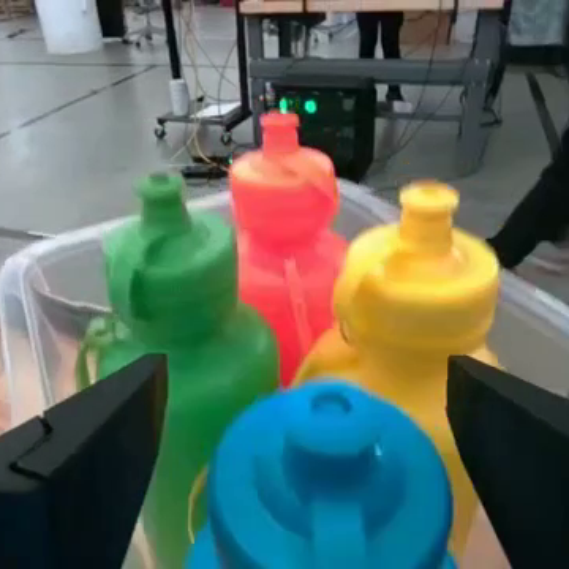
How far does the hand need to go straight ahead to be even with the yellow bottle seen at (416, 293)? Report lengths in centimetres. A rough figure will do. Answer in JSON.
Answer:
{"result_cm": 4}
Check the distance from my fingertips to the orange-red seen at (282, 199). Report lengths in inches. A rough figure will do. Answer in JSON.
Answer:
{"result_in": 4}
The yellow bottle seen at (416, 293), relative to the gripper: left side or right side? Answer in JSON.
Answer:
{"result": "right"}
